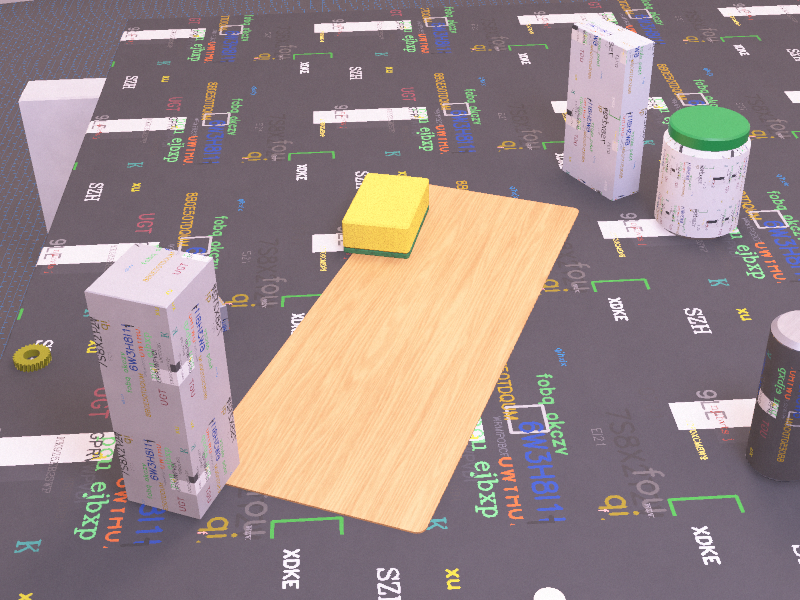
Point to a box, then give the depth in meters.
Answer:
(607,106), 1.240 meters

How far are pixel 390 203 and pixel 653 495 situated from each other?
1.474 feet

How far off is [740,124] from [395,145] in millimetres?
423

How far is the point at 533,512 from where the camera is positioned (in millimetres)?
891

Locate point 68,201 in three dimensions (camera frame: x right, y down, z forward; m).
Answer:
(-0.375, -0.112, 1.309)

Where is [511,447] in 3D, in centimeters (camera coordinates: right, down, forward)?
(9.2, 12.2, 95.3)

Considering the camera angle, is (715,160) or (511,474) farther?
(715,160)

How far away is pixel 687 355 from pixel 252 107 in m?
0.709

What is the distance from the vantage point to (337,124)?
1.460m

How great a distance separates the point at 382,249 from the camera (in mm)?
1191

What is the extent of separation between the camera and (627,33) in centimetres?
122.0

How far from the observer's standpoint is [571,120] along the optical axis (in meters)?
1.301

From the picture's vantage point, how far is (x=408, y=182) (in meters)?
1.248

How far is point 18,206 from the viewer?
2926mm

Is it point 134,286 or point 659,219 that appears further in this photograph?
point 659,219

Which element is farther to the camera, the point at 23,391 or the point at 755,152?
the point at 755,152

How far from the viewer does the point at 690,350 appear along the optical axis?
41.64 inches

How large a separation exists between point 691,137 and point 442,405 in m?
0.392
